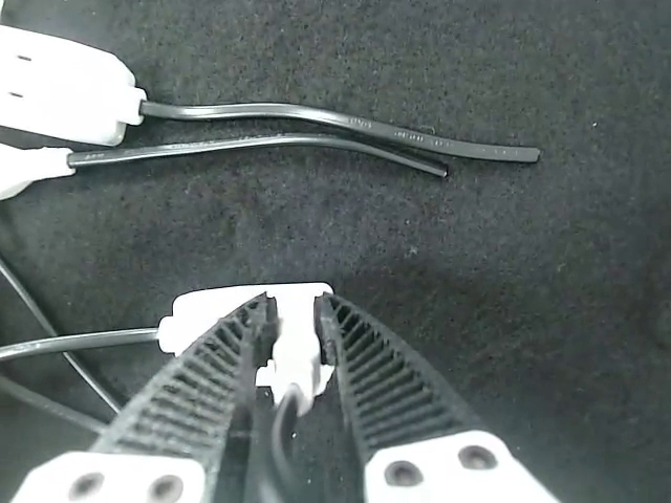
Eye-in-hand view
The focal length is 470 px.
(1) If I'm looking through this camera, how far away is the white connector at (298, 351)? Use a full sentence.
Solution: The white connector at (298, 351) has a depth from the camera of 4.6 in.
(2) What's the distance to the point at (26, 354) from the camera position? Use a full sentence.
Solution: The camera sees the point at (26, 354) at a depth of 6.3 in.
(3) what depth is the point at (557, 64) at
Use a full sentence.
Solution: The z-distance from the camera to the point at (557, 64) is 6.2 in.
(4) Please give distance of the white connector at (298, 351) from the point at (233, 410). Use a full sentence.
Solution: Measured point to point, the white connector at (298, 351) and the point at (233, 410) are 1.2 in apart.
(5) Give me the depth of the point at (432, 240). Use a full sentence.
Solution: The range from the camera to the point at (432, 240) is 6.2 in.
(6) what depth is the point at (515, 286) at
Use a full sentence.
Solution: From the lens, the point at (515, 286) is about 6.1 in away.
